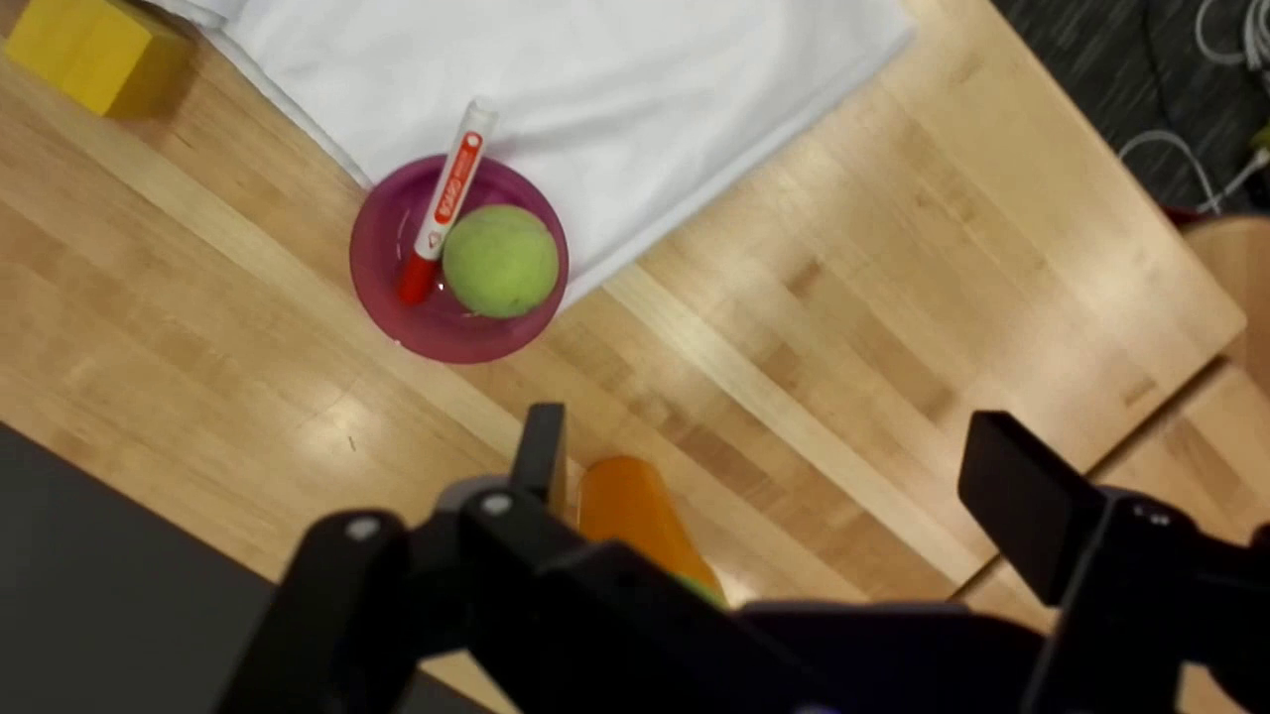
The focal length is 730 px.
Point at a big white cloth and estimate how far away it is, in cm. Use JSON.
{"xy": [650, 92], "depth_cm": 43.2}
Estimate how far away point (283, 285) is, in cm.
43.8
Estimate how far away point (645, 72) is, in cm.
42.8
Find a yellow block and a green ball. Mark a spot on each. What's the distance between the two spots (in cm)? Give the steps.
Yellow block: pixel (94, 46), depth ≈ 35.3 cm
Green ball: pixel (500, 261), depth ≈ 38.3 cm
Gap in the image plane ≈ 21.6 cm
Depth gap = 38.3 − 35.3 = 3.0 cm
Distance = √(gap in the image plane² + depth gap²) = √(21.6² + 3.0²) = 21.8 cm
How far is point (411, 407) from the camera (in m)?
0.47
